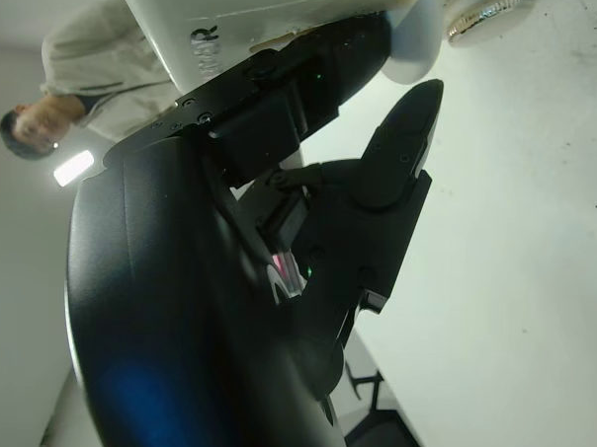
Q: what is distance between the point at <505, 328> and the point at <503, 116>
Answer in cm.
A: 15.5cm
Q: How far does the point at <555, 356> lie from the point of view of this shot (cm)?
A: 18.6cm
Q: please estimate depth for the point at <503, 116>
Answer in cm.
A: 15.4cm
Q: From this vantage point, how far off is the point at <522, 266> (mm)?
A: 183mm
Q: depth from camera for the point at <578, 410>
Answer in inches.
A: 7.2in
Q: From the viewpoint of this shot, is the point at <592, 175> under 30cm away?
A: yes
